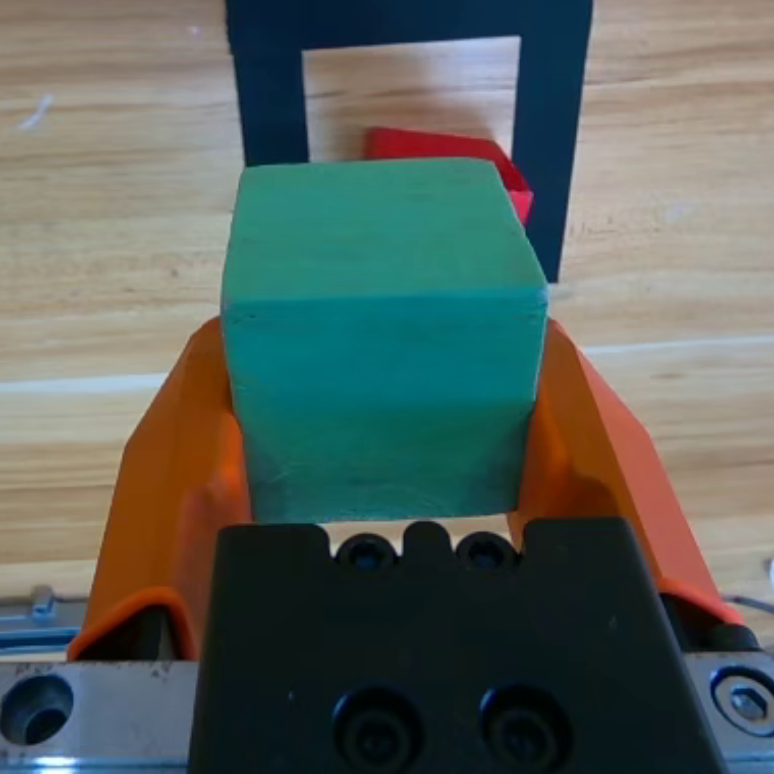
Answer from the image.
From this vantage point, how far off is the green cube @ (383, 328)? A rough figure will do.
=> Approx. 10 centimetres
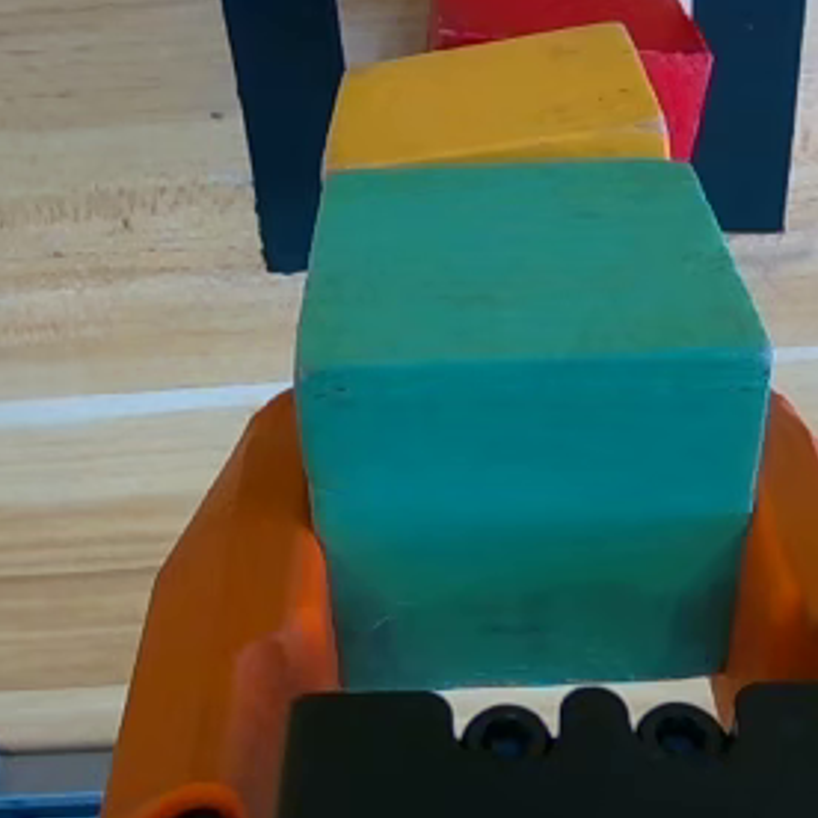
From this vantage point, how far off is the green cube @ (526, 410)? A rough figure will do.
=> Approx. 10 centimetres
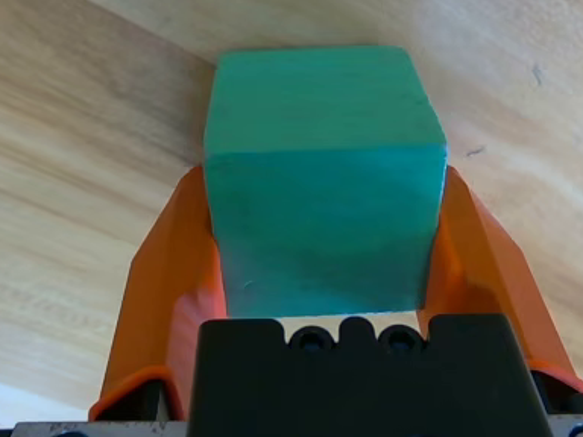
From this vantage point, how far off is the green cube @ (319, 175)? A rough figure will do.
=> Approx. 10 centimetres
